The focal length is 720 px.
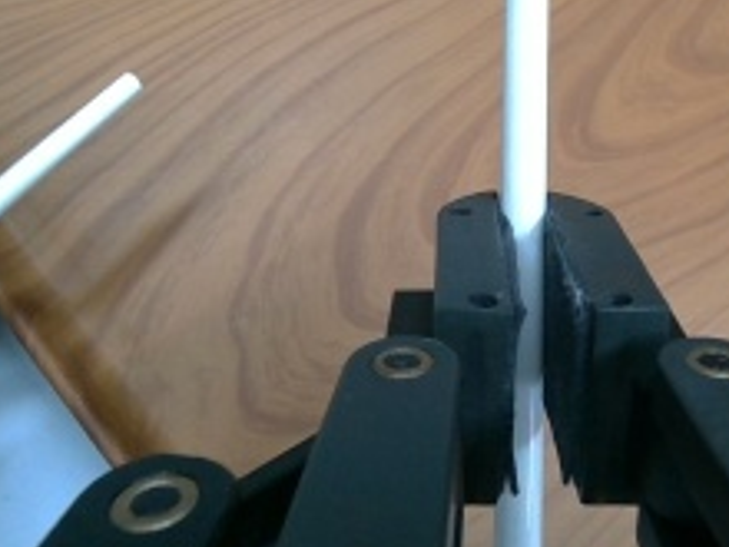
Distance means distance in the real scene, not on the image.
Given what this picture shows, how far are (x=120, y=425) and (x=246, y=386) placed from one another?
24 millimetres

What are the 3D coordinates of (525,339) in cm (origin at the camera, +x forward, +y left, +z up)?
(10.0, -2.3, -0.9)

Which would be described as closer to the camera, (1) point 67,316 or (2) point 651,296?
(2) point 651,296

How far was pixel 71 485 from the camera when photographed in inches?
5.81

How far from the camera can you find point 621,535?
0.503 feet

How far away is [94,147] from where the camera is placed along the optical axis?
164 mm

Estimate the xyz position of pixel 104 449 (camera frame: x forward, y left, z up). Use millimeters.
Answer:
(137, 45, -31)

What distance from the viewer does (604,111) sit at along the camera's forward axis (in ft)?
0.61

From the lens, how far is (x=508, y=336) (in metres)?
0.08

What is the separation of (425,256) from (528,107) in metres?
0.07

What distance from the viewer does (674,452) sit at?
68 mm

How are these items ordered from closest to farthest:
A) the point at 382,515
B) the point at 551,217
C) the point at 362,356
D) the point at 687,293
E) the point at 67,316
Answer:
the point at 382,515
the point at 362,356
the point at 551,217
the point at 67,316
the point at 687,293

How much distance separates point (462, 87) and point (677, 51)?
0.07 metres

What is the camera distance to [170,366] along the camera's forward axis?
0.15 metres

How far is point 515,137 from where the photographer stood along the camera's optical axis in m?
0.11

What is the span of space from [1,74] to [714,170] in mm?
174

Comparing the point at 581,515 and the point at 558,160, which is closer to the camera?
the point at 581,515

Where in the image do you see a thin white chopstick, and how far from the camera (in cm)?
(528, 58), 10.6 cm
